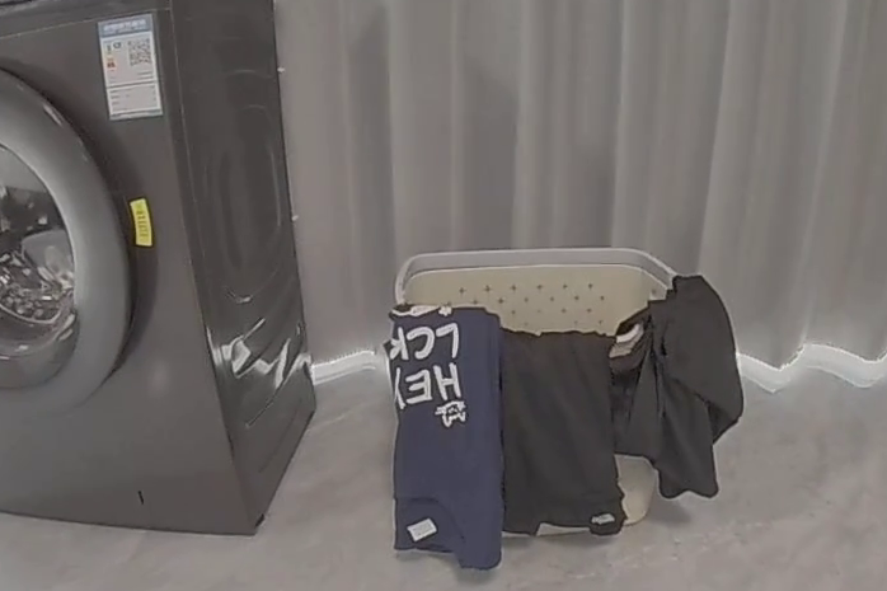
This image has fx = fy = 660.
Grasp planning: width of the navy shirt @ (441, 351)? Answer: 12.9 cm.
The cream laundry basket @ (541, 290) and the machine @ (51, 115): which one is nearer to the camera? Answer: The machine.
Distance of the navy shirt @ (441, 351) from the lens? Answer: 76.1 cm.
